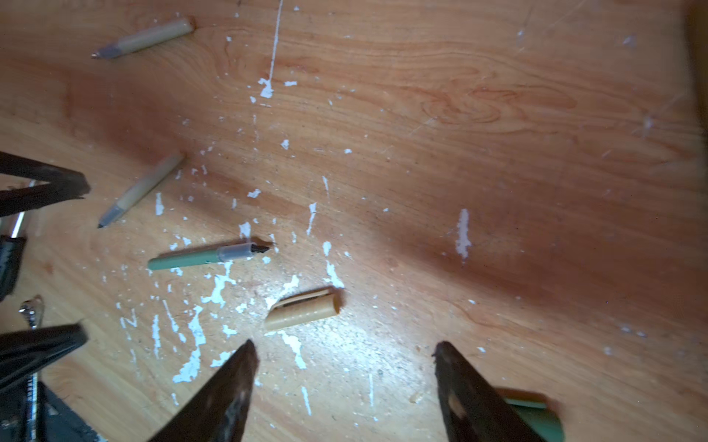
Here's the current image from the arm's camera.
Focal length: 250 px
the beige pen cap at (302, 309) lateral side: left
the green cap at (537, 417) lateral side: right
distance from camera to the beige pen cap at (302, 309) (cm): 17.4
